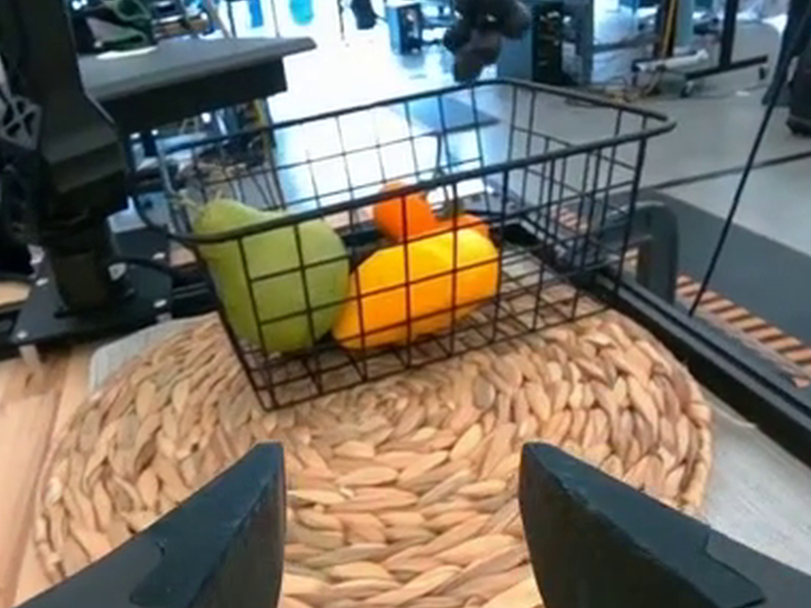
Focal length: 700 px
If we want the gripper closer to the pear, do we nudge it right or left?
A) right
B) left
B
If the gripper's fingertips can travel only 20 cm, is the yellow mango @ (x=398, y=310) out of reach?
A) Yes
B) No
A
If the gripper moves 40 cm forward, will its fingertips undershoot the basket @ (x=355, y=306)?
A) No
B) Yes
A
